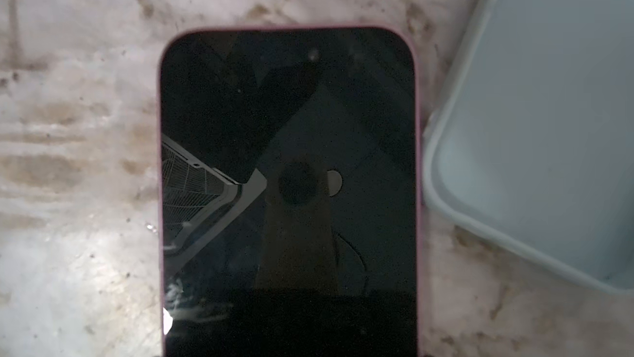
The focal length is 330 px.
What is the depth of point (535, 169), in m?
0.099
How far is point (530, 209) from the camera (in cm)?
9.9
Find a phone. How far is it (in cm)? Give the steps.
Pixel: (291, 191)
Edge pixels: (162, 256), (416, 253)
Size in the image = sqrt((416 - 162)**2 + (256 - 253)**2) = 254 px
Actual size ~ 7.2 cm
Distance = focal length * actual size / size in the image = 330 * 7.2 / 254 = 9.4 cm
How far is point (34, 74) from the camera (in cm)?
9.7
